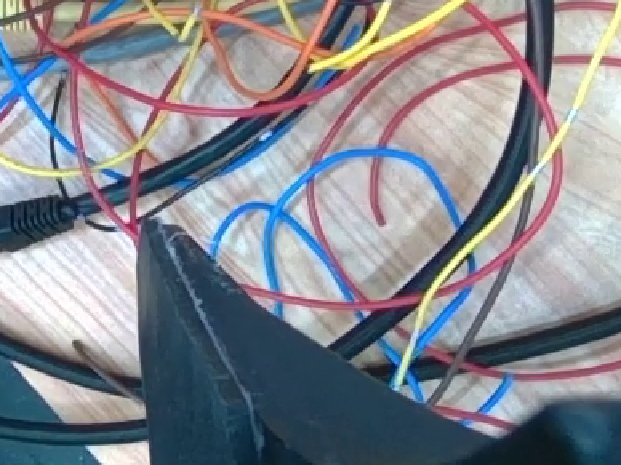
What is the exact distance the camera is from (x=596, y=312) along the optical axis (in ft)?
0.969

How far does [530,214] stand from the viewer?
0.959ft

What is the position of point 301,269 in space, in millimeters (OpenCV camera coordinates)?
(-4, 10, 294)

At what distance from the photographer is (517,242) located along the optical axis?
260 millimetres

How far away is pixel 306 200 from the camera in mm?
291

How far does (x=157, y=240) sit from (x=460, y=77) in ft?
0.567

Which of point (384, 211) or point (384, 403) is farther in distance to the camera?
point (384, 211)

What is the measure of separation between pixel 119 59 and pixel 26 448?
119mm

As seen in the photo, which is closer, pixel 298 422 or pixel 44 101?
pixel 298 422

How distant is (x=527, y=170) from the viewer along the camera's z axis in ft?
0.919

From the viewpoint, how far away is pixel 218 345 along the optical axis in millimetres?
97

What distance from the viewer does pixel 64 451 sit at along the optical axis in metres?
0.304

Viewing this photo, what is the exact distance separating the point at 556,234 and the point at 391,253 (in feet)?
0.135

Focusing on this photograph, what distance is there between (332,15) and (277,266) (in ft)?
0.230

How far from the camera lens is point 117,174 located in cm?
29.1

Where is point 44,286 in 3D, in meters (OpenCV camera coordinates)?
(-0.077, 0.017, 0.297)

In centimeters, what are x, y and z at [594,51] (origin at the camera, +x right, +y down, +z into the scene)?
(6.9, -4.7, 28.4)

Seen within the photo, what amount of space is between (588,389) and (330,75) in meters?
0.104

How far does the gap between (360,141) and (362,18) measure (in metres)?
0.033

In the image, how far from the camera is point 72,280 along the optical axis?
0.296 meters
